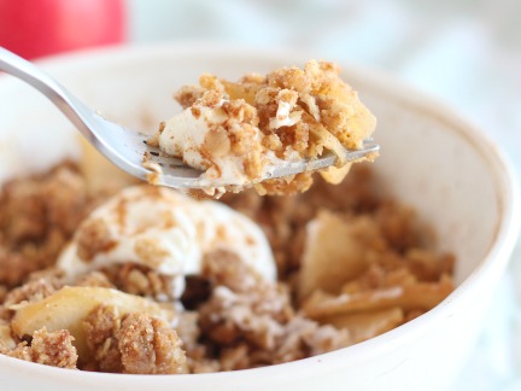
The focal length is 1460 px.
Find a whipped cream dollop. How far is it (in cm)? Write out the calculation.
Location: (163, 235)
Endpoints: (74, 235), (264, 235)
Apparent size = 264 − 74 = 190 px
Real size ≈ 4.4 cm
Depth = focal length × real size / apparent size = 1460 × 4.4 / 190 = 33.8 cm
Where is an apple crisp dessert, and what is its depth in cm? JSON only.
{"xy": [180, 270], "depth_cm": 32.6}
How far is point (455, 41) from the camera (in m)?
0.478
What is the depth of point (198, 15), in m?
0.507
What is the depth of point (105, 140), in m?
0.303
